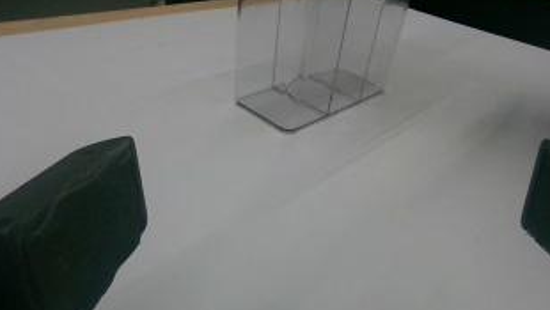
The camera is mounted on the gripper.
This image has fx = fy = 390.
<question>How far from the camera would you say the surface at (196,27) is? No need to be exact.</question>
<answer>I'd say 43 centimetres.</answer>
<question>What's the depth of the surface at (105,66) in this frame? No need to be exact.</question>
<answer>Around 33 centimetres.</answer>
<question>In this picture, how far from the camera is the surface at (451,117)? No need to be exact.</question>
<answer>It's 31 centimetres away.</answer>
<question>Looking at this photo, is the surface at (531,277) or the surface at (307,107) farther from where the picture was taken?</question>
<answer>The surface at (307,107) lies farther out.</answer>
<question>Using depth, how far is the surface at (105,66) from the surface at (531,277)? No need to be exact.</question>
<answer>Roughly 33 centimetres.</answer>
<question>how far away is the surface at (196,27) from the surface at (34,7)
No need to be exact.</question>
<answer>136 centimetres or so.</answer>
<question>Need depth of the surface at (34,7) from the camera. No need to be exact.</question>
<answer>That's 147 centimetres.</answer>
